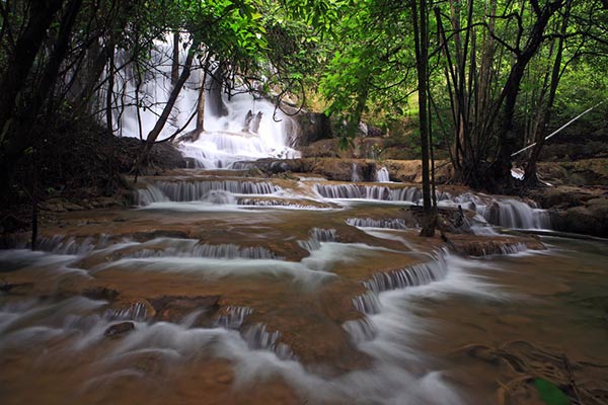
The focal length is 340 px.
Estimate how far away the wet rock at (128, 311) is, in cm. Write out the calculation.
Endpoints: (107, 310), (156, 311)
Actual span: about 36.8 cm
Apparent span = sqrt((156 - 107)^2 + (311 - 310)^2) = 49 px
Depth = focal length * actual span / apparent span = 340 * 36.8 / 49 = 255.3 cm
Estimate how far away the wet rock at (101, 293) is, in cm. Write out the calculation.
Endpoints: (83, 291), (119, 294)
Actual span: about 30.9 cm
Apparent span = sqrt((119 - 83)^2 + (294 - 291)^2) = 36 px
Depth = focal length * actual span / apparent span = 340 * 30.9 / 36 = 291.8 cm
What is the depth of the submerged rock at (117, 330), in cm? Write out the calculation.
Endpoints: (103, 333), (135, 325)
Actual span: about 22.8 cm
Apparent span = sqrt((135 - 103)^2 + (333 - 325)^2) = 33 px
Depth = focal length * actual span / apparent span = 340 * 22.8 / 33 = 234.9 cm
